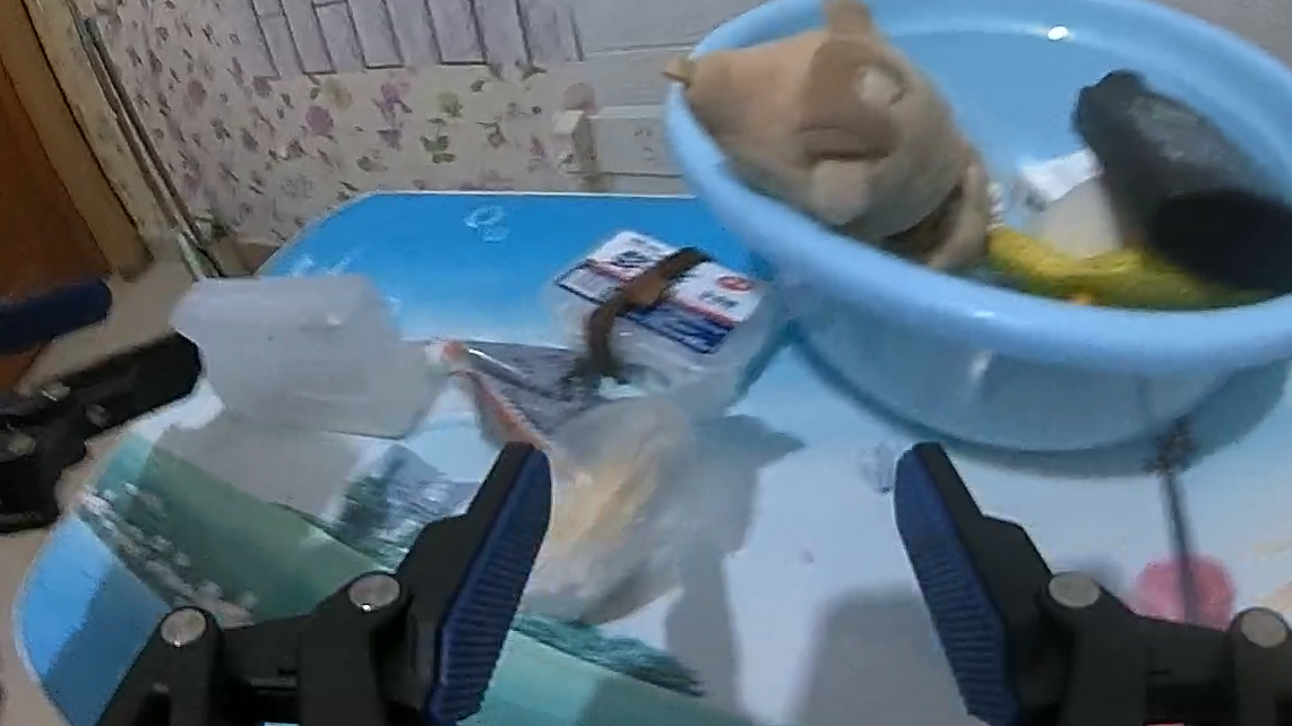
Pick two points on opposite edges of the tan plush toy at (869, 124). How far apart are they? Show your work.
Real span ≈ 4.1 cm
Edges: (782, 198), (925, 79)
Apparent span = √((925 − 782)² + (198 − 79)²) = 186 px
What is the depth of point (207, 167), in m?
1.167
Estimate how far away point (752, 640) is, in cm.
17.0
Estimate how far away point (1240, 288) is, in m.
0.142
